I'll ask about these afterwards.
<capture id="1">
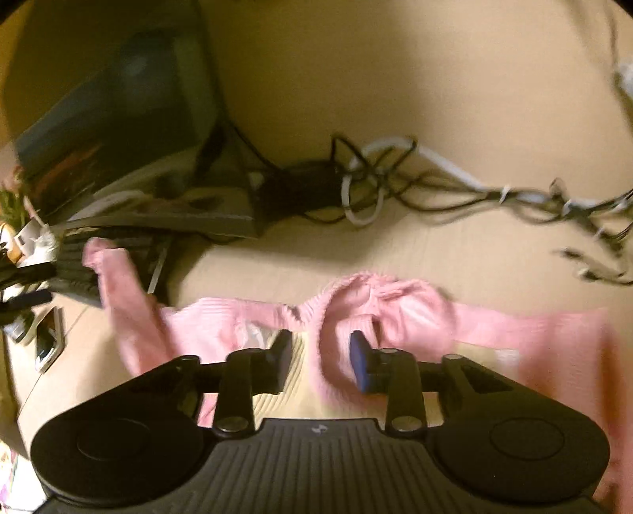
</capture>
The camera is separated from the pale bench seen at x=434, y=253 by 27.9 cm.
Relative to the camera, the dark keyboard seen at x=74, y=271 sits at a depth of 37.1 cm.
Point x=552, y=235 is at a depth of 25.0 cm.
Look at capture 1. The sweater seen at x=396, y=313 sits 22.9 cm from the camera.
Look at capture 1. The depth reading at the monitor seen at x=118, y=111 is 16.6 cm.
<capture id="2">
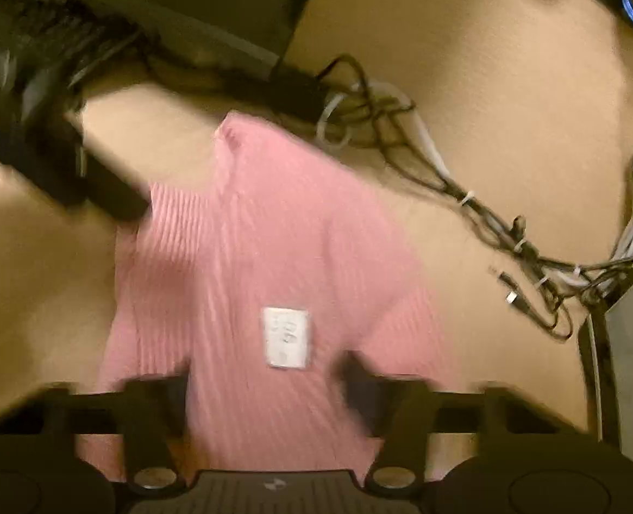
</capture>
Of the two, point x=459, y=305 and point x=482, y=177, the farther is point x=482, y=177.
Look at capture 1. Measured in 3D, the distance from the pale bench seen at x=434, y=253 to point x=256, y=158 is 27.2 cm.
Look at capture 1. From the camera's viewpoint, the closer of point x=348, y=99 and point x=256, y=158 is point x=348, y=99.
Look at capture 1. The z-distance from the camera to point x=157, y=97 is 14.7 cm.
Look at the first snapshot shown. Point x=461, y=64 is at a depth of 22.1 cm.
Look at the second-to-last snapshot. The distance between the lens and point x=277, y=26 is 25.9 cm.
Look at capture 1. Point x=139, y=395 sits 6.0 cm from the camera.
